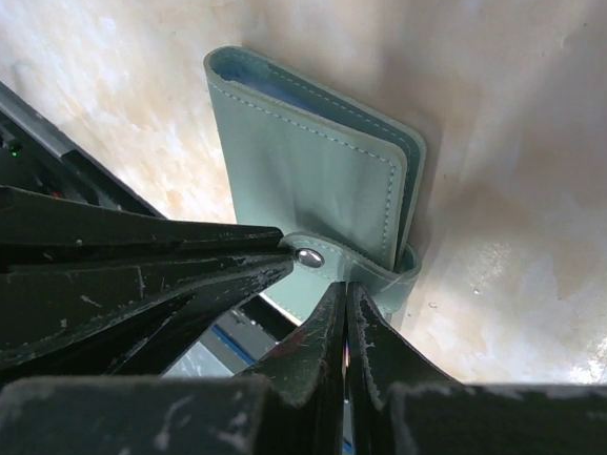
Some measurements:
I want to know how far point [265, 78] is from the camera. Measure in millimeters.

138mm

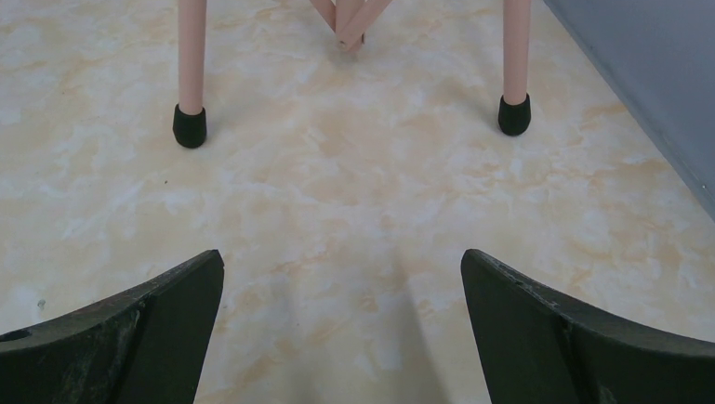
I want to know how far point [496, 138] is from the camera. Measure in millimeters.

270mm

